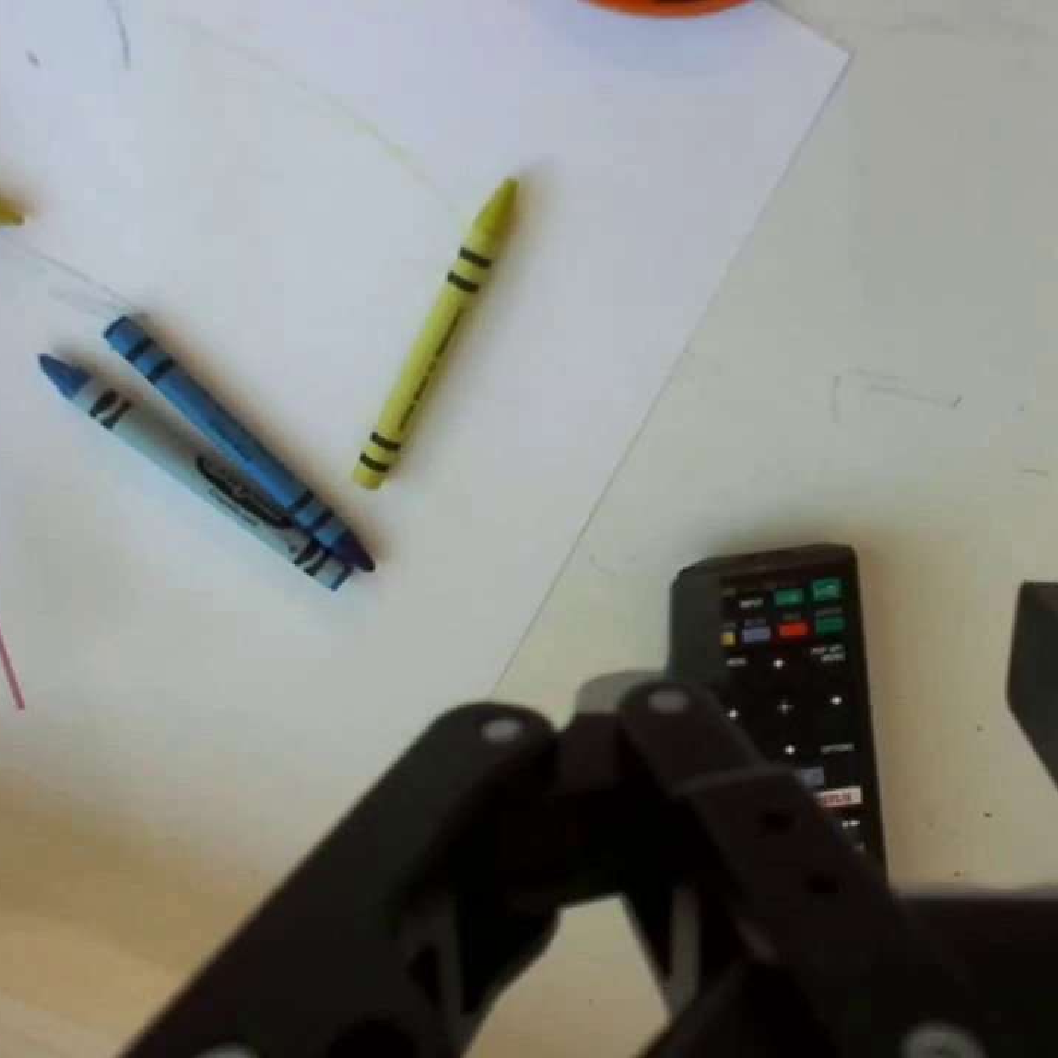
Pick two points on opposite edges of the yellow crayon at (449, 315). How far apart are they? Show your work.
True size ≈ 8.5 cm
Opposite edges: (366, 488), (516, 178)
Size in pixels = √((516 - 366)² + (488 - 178)²) = 344 px
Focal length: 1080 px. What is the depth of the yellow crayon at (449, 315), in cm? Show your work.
Depth = focal length · true size / size in pixels = 1080 · 8.5 / 344 = 26.7 cm
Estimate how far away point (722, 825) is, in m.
0.095
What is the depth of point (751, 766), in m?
0.110
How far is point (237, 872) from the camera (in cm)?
33.3
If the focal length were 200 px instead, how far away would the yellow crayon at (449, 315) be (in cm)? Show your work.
Depth = focal length · true size / size in pixels = 200 · 8.5 / 344 = 4.9 cm
